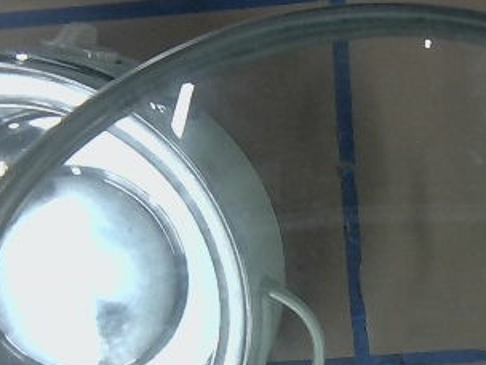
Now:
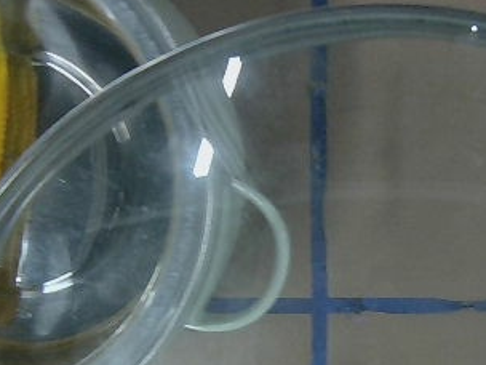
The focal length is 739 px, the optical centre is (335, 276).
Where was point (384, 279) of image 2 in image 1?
[420, 334]
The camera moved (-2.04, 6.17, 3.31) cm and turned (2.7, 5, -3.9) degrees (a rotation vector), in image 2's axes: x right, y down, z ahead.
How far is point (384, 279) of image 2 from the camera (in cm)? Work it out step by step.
Same point in image 1: (420, 334)
Lens distortion: small
Without the rotation = (420, 334) rotated by (-2.7, -5, 3.9) degrees = (350, 372)
Shift in y = 372 − 279 = 93 px
Pixels from centre = 372 − 276 = 96 px
Depth = (focal length × move down − pixels from centre × move ahead) / shift = (739 × 6.17 − 96 × 3.31) / 93 = (4559.63 − 317.76) / 93 = 4241.87 / 93 = 45.6 cm
